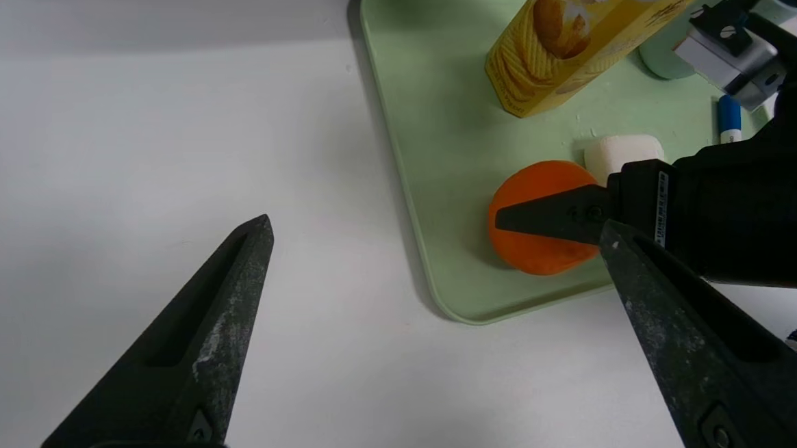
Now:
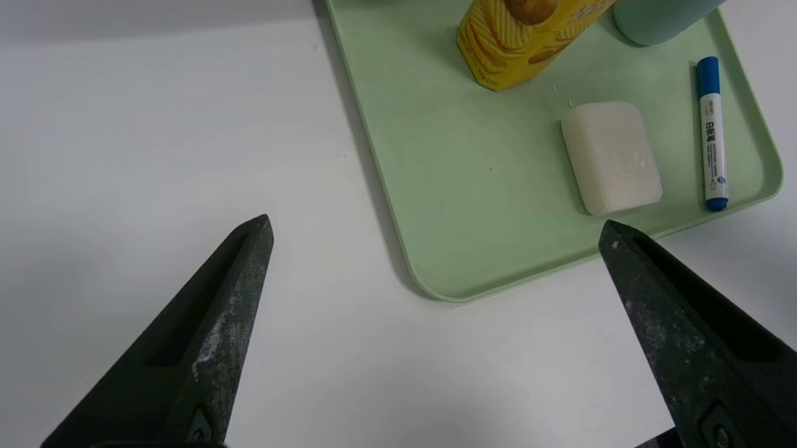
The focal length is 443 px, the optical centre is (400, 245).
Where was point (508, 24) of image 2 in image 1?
[539, 55]
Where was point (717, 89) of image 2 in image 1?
[738, 126]
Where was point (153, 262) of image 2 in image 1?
[182, 270]
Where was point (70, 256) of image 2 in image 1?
[103, 261]
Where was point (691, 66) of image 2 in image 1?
[713, 101]
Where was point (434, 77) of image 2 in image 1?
[462, 102]
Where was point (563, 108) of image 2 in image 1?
[586, 137]
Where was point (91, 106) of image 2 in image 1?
[132, 115]
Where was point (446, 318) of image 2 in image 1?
[463, 339]
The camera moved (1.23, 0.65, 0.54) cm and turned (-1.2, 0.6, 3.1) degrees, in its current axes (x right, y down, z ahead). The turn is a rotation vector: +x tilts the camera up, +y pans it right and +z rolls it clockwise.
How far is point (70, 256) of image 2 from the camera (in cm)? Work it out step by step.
Same point in image 1: (103, 261)
Lens distortion: small
Without the rotation = (103, 261) rotated by (1.2, -0.6, -3.1) degrees = (98, 268)
Parallax in x = 98 − 70 = 28 px
Pixels from centre = 98 − 400 = -302 px
Depth = (focal length × move right − pixels from centre × move ahead) ÷ parallax = (443 × 1.23 − (-302) × 0.54) ÷ 28 = (544.89 − (-163.08)) ÷ 28 = 707.97 ÷ 28 = 25.3 cm
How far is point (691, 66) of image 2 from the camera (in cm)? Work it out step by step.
Same point in image 1: (713, 101)
Lens distortion: small
Without the rotation = (713, 101) rotated by (1.2, -0.6, -3.1) degrees = (700, 75)
Parallax in x = 700 − 691 = 9 px, too small to triangulate
Estimated depth ≈ 41.1 cm
